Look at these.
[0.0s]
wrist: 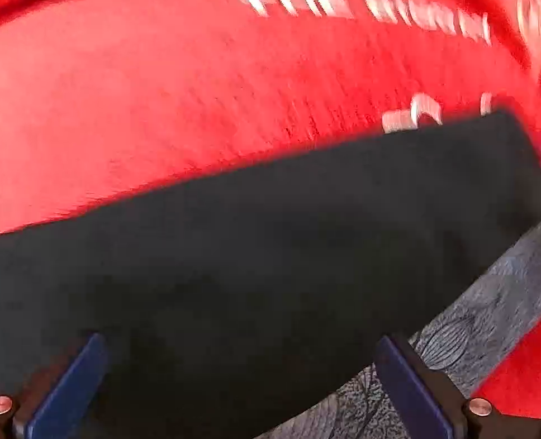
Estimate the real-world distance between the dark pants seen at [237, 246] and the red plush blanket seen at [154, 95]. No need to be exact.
0.09m
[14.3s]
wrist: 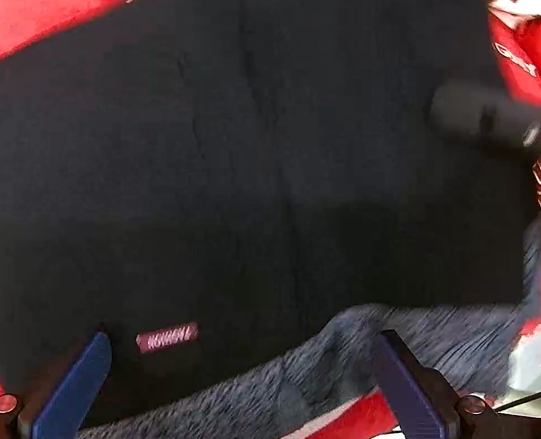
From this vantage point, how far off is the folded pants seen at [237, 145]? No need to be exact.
0.14m
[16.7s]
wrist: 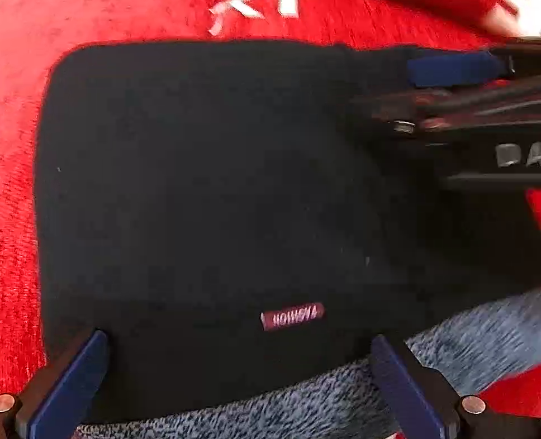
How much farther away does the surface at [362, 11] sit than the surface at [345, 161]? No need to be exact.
0.16m
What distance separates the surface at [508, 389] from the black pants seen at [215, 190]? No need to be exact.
0.25m
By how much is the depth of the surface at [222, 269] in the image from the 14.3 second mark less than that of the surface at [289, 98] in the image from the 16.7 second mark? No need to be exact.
0.04m
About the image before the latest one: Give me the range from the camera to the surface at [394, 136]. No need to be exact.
0.15m
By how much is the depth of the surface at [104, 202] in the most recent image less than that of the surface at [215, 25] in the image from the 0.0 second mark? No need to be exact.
0.05m
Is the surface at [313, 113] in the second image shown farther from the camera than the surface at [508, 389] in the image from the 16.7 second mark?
no
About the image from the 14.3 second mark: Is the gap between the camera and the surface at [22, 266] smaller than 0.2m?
yes
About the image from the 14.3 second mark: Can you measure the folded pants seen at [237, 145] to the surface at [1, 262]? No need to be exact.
0.12m
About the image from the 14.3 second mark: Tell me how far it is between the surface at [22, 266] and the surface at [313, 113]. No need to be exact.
0.14m
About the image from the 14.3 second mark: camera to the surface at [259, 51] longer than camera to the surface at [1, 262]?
yes
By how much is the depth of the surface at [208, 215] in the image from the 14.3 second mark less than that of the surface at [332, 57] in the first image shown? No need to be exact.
0.07m
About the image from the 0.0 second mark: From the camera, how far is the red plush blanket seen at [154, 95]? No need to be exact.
0.16m
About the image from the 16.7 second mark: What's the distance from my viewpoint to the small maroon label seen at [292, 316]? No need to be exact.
0.13m
